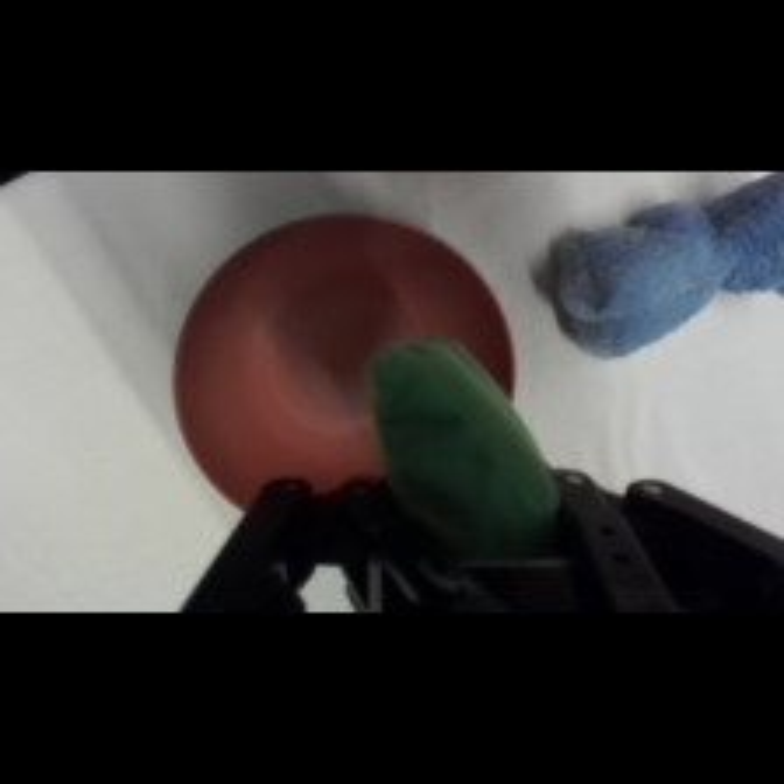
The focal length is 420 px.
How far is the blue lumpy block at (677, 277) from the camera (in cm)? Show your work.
Real size ~ 6.6 cm
Edges: (656, 209), (689, 316)
Apparent size = sqrt((689 - 656)**2 + (316 - 209)**2) = 112 px
Depth = focal length * real size / apparent size = 420 * 6.6 / 112 = 24.8 cm
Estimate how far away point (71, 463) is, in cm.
27.1
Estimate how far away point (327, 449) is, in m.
0.286
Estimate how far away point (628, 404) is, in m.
0.316
